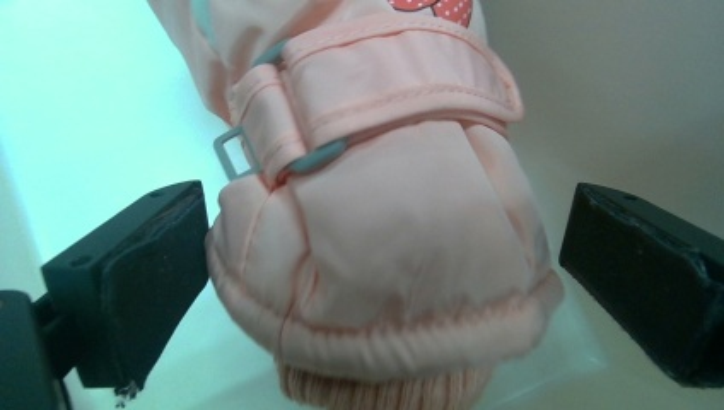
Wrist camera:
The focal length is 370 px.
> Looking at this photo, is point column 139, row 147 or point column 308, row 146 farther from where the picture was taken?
point column 139, row 147
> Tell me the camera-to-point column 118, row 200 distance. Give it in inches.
roughly 6.1 in
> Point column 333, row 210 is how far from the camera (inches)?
roughly 2.7 in
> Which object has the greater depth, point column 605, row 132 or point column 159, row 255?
point column 605, row 132
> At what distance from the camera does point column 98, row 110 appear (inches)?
roughly 6.2 in
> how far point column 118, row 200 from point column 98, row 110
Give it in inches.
roughly 1.6 in
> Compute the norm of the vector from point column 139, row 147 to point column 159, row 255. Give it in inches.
roughly 4.3 in
